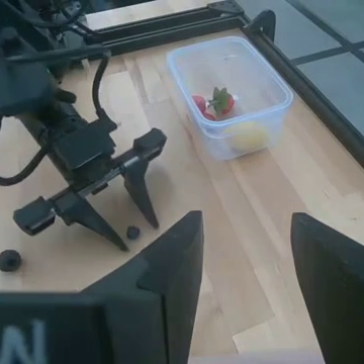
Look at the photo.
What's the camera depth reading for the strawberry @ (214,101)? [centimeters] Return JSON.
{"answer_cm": 49.7}

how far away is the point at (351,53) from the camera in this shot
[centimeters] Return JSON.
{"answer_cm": 206.5}

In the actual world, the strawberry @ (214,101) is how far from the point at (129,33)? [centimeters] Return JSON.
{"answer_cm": 30.4}

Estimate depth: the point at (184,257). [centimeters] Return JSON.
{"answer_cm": 7.6}

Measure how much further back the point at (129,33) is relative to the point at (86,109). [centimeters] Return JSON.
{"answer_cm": 13.7}

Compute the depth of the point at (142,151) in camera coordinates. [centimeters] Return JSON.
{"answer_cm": 39.1}

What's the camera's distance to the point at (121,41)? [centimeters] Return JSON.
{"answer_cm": 64.4}

